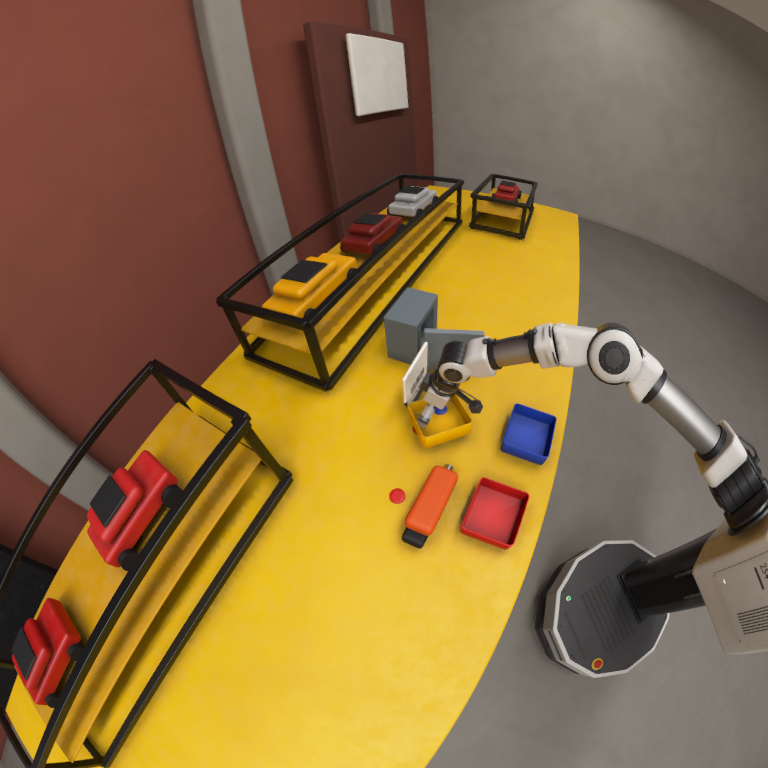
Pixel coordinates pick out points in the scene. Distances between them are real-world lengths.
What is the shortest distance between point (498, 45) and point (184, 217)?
400.4cm

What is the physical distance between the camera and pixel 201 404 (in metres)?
0.950

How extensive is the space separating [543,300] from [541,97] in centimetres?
360.1

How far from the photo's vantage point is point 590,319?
7.003ft

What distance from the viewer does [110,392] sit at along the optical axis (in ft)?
4.271

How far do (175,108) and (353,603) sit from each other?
84.01 inches

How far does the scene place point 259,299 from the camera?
2142 millimetres

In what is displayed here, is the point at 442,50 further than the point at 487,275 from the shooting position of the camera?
Yes

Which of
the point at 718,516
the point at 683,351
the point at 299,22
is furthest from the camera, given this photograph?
the point at 683,351

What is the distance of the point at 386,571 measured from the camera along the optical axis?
614 mm

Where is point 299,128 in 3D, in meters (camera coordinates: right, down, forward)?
(-0.597, -1.804, 1.777)

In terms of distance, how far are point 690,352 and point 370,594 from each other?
2897mm

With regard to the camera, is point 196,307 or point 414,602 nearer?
point 414,602

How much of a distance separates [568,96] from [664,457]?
3.934 m

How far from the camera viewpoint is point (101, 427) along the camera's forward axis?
576 mm

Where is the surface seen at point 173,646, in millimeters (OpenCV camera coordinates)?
(-475, 592, 463)

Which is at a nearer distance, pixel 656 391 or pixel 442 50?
pixel 656 391

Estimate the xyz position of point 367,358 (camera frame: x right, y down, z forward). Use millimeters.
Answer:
(-51, -79, 1010)

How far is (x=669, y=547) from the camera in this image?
3.487 ft

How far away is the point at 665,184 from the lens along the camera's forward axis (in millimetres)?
2428

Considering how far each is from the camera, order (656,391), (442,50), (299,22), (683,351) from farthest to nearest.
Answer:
(442,50) → (683,351) → (299,22) → (656,391)

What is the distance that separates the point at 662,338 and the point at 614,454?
133.9cm

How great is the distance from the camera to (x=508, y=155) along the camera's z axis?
10.918 ft
